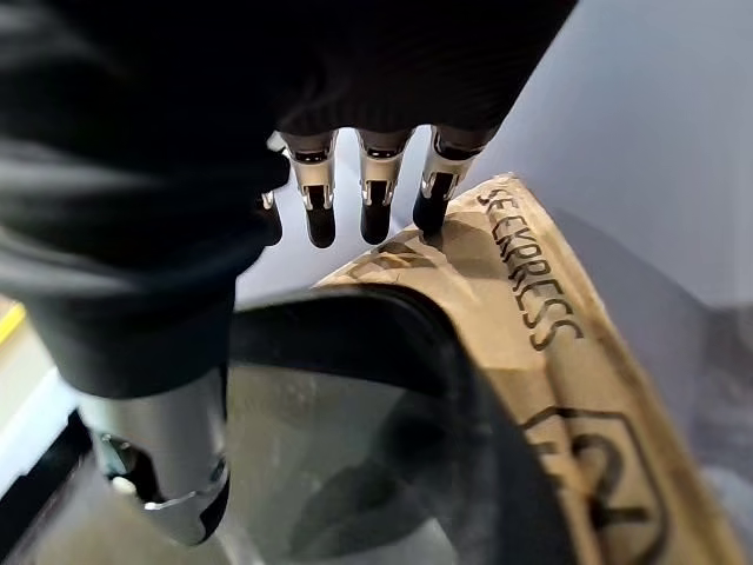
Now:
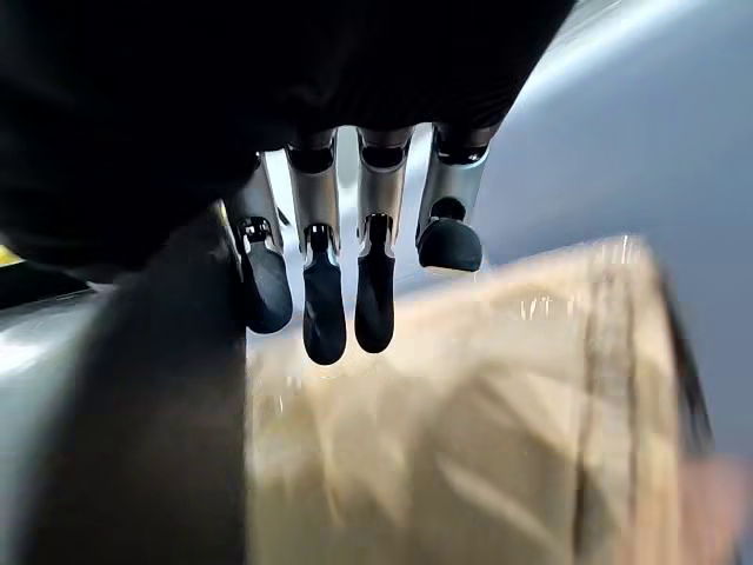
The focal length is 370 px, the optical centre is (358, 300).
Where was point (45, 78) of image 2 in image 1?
on the gripper
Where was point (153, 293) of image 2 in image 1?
on the gripper
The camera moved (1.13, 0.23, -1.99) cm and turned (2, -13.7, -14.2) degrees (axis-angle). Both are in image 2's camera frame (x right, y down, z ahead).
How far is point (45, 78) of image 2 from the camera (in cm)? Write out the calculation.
Same point in image 1: it moves with the camera, so can't triangulate
Depth by eye ≈ 4.4 cm
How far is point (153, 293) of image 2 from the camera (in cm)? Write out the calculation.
Same point in image 1: it moves with the camera, so can't triangulate
Depth by eye ≈ 6.5 cm
